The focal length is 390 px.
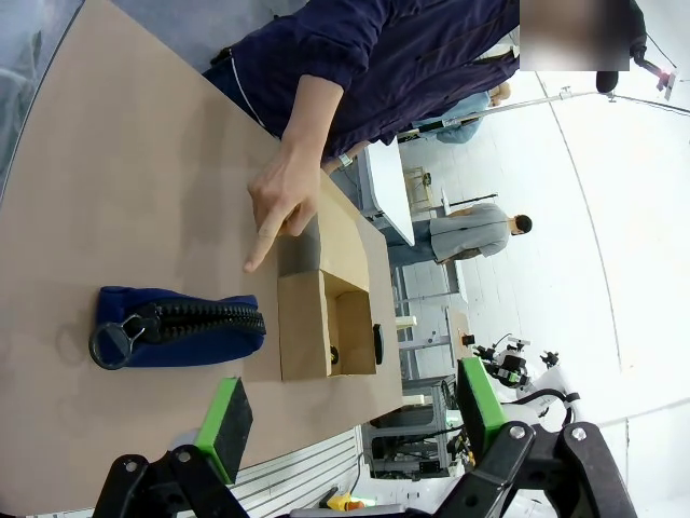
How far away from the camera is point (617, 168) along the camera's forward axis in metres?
3.788

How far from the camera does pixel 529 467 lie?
89 millimetres

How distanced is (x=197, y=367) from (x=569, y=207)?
4588 mm

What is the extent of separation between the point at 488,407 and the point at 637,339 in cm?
449.6

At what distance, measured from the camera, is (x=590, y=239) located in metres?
3.824

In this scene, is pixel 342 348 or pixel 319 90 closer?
pixel 319 90

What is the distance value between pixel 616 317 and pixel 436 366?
2085mm

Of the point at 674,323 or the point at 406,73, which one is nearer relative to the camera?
the point at 406,73

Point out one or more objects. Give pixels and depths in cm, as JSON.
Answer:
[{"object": "pouch", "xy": [178, 327], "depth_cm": 33.8}]

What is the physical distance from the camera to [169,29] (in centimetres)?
138.7

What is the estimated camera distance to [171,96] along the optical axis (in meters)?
0.488

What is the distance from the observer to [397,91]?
77.3 cm

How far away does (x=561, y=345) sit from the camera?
146.94 inches

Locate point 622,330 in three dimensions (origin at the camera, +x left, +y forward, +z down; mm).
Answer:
(-2966, 3421, 708)

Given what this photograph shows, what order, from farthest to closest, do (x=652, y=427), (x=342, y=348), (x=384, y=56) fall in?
(x=652, y=427) → (x=342, y=348) → (x=384, y=56)

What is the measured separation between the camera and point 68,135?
1.063ft

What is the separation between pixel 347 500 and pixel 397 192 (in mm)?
1280

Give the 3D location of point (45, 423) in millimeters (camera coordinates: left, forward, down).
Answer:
(269, 254, 142)
